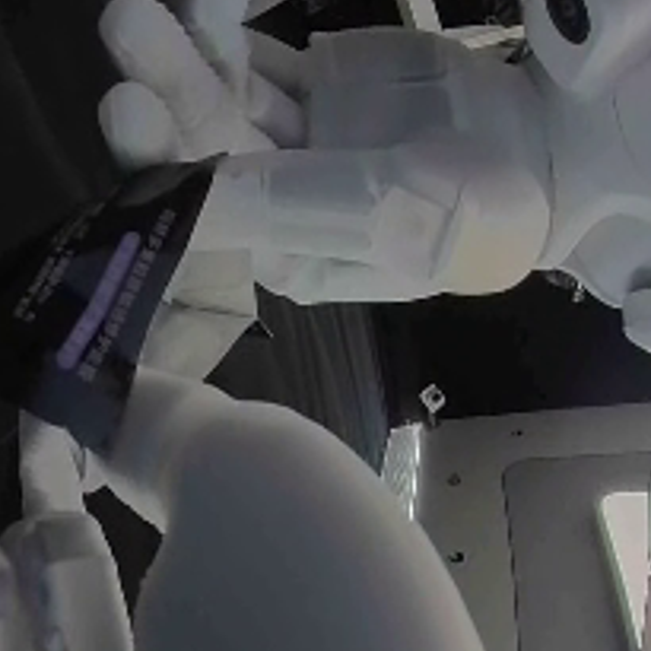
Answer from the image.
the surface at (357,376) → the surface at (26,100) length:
7 feet
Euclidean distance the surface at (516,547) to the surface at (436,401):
4 feet
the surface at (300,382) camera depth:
5 feet
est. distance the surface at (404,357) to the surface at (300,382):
5 feet
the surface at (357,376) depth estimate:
8 feet
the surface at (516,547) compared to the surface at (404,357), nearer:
the surface at (516,547)
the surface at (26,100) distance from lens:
2 feet
